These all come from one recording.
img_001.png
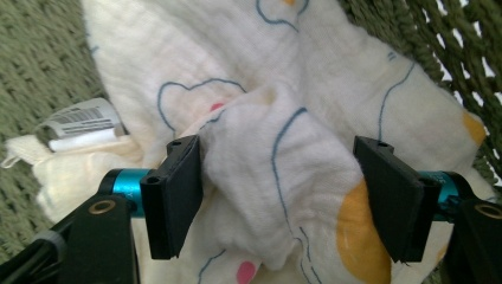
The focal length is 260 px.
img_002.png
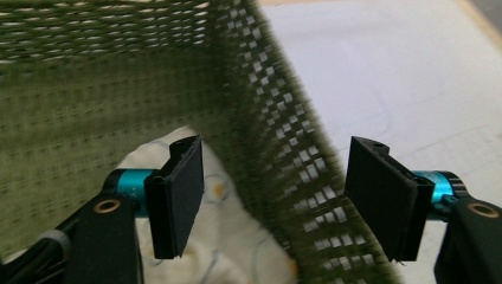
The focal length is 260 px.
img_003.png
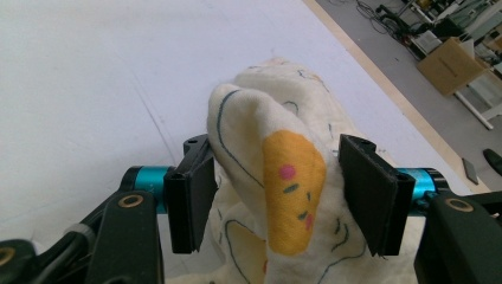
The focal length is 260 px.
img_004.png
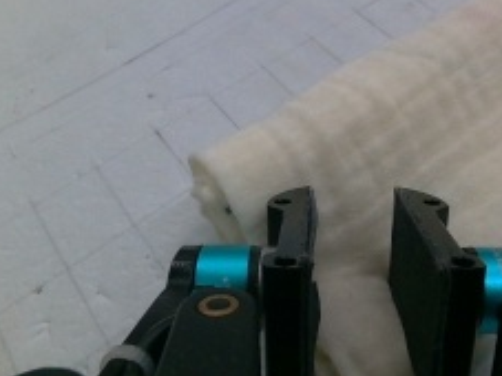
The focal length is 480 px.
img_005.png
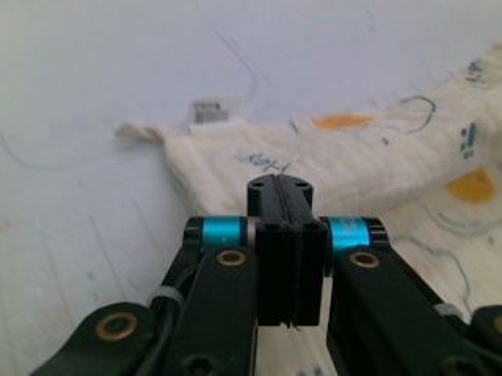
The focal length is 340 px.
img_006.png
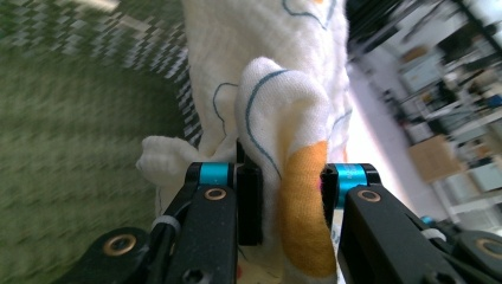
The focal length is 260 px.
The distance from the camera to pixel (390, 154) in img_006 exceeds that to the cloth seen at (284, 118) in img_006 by 242.8 centimetres.
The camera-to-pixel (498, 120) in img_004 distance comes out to 11.9 centimetres.
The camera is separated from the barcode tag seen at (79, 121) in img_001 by 9.9 centimetres.
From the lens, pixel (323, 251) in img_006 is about 7.3 centimetres away.
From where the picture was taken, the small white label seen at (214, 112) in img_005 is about 19.6 centimetres away.
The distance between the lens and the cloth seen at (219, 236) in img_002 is 21.2 centimetres.
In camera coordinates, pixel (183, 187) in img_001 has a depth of 7.9 centimetres.
